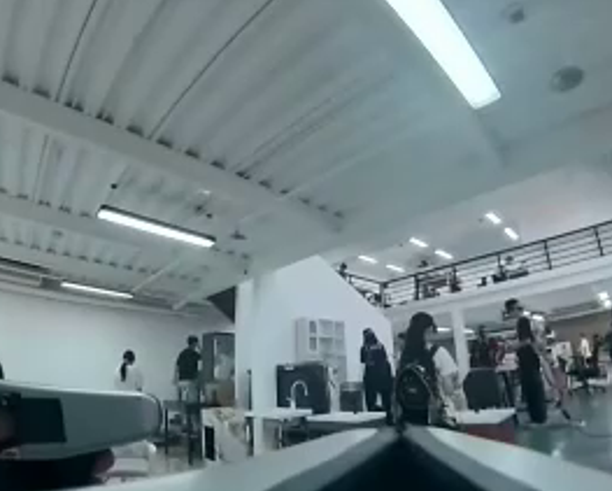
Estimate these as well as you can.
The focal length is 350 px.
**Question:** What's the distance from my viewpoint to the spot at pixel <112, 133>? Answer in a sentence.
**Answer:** Looking through the camera, the spot at pixel <112, 133> is about 2.50 meters away.

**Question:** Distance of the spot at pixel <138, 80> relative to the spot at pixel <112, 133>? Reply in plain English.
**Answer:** Straight-line distance, the spot at pixel <112, 133> to the spot at pixel <138, 80>: 0.57 meters.

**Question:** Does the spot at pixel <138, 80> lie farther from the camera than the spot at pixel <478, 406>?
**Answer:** no

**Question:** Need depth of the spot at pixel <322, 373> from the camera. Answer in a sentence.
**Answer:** The camera is separated from the spot at pixel <322, 373> by 4.26 meters.

